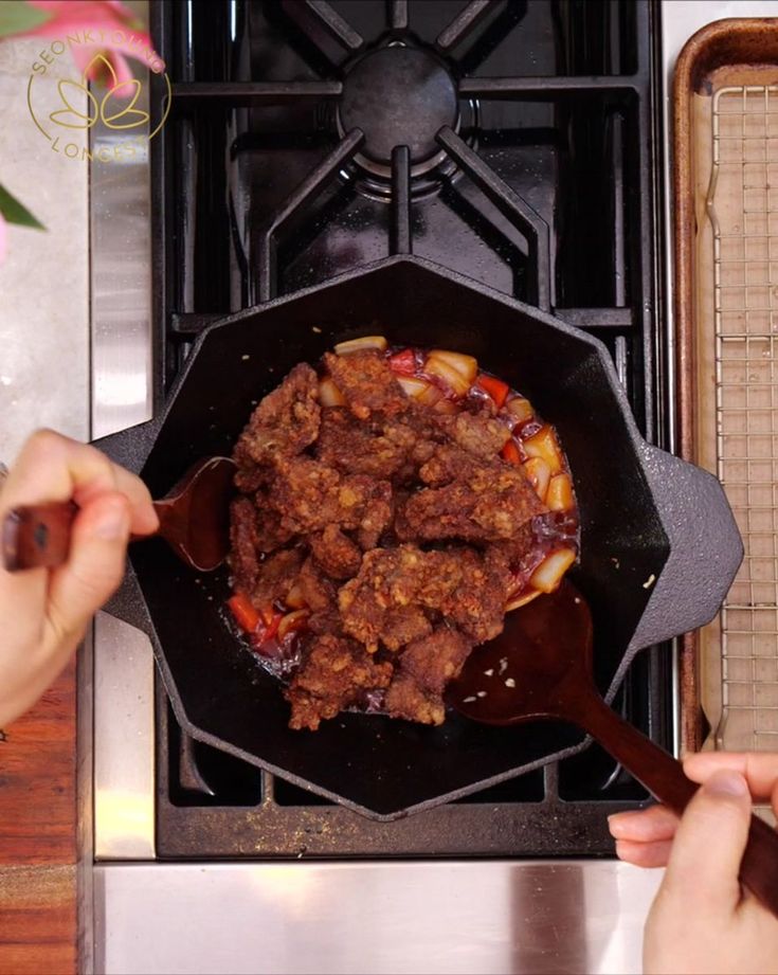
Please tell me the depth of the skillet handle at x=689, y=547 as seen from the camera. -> It's about 76.6 cm away.
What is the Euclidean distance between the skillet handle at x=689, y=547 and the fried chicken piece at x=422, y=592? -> 14.8 cm
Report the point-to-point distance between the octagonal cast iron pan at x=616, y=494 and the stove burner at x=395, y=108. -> It comes to 27.5 cm.
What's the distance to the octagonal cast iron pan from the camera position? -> Somewhere near 81.3 cm.
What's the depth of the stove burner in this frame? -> Its depth is about 87.6 cm.
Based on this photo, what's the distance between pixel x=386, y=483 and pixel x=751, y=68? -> Looks like 35.0 cm.
